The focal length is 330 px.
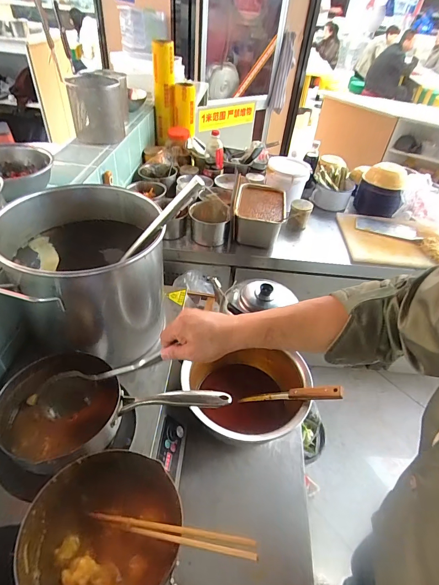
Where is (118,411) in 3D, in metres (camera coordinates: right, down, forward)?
(-0.176, 0.208, 0.577)

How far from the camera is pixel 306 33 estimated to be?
177.5 centimetres

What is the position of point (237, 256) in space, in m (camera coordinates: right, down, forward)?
(0.065, -0.128, 1.172)

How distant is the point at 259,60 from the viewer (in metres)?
1.888

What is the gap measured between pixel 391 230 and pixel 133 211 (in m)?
1.012

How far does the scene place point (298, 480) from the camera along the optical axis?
29.82 inches

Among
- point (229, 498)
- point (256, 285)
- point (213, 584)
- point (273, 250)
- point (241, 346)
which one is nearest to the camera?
point (241, 346)

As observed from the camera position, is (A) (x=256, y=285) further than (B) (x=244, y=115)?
No

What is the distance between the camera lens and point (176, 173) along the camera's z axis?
134.7 centimetres

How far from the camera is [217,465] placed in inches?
30.14

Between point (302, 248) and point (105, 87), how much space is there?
2.833 feet

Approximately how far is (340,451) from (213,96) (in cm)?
228.3

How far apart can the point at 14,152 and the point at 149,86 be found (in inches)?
34.07

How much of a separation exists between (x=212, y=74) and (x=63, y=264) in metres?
1.760

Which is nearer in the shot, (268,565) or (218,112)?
(268,565)

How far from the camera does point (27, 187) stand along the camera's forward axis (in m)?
0.783

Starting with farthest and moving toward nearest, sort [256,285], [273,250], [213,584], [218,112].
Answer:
[218,112] → [273,250] → [256,285] → [213,584]

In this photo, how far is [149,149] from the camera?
1.420m

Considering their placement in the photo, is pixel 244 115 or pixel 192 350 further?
pixel 244 115

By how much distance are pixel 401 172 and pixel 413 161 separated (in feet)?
4.971

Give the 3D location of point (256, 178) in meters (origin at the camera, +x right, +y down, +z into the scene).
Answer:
(0.154, -0.481, 1.391)

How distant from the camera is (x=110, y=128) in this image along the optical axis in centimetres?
119.5

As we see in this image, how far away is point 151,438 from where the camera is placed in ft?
2.250
